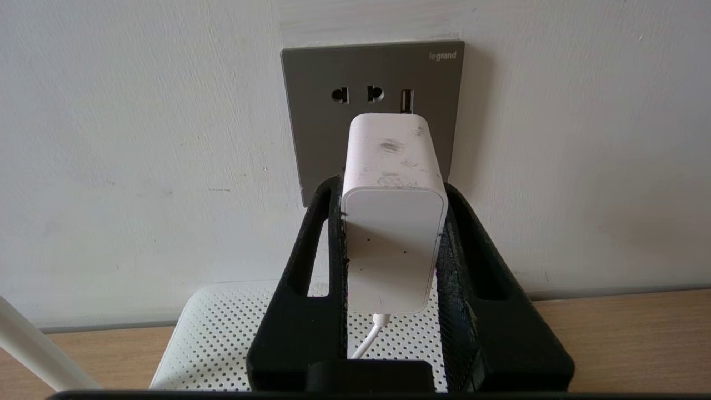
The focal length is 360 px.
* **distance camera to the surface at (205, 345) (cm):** 21
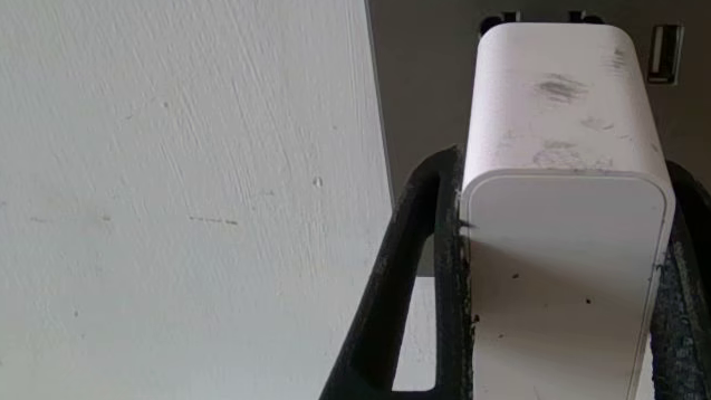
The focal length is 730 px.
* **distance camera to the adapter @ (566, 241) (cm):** 10
